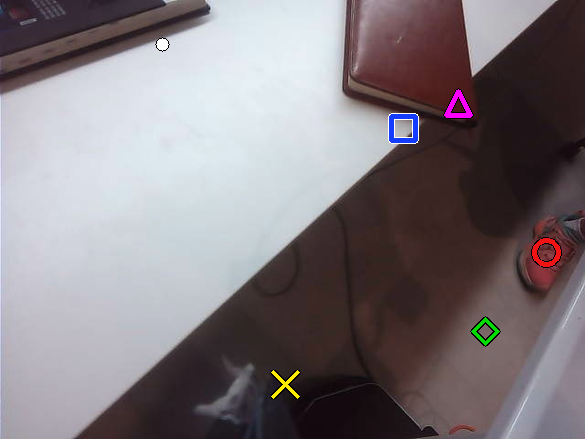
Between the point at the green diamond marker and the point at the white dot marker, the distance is 1.185 m.
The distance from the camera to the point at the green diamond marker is 1.224 m.
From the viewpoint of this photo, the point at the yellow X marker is 1.006 m away.
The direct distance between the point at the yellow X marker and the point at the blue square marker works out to 0.776 m.
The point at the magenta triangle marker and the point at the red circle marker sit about 1.075 m from each other.
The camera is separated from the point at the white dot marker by 0.373 m.
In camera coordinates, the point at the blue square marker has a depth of 0.421 m.
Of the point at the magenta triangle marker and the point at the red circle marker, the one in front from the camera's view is the point at the magenta triangle marker.
